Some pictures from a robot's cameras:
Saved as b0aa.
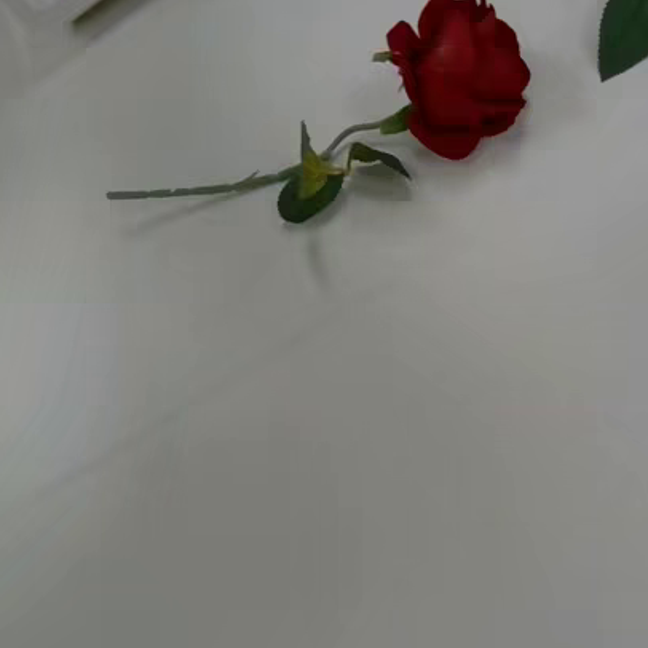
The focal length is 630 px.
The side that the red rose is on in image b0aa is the right.
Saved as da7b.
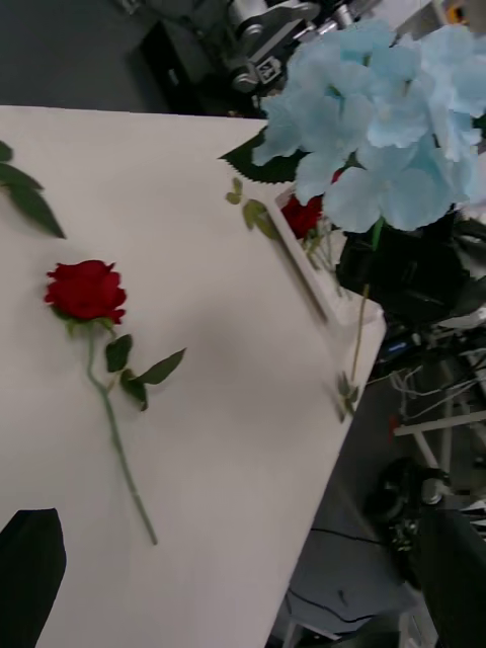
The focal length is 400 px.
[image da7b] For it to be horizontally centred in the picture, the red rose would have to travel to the right.
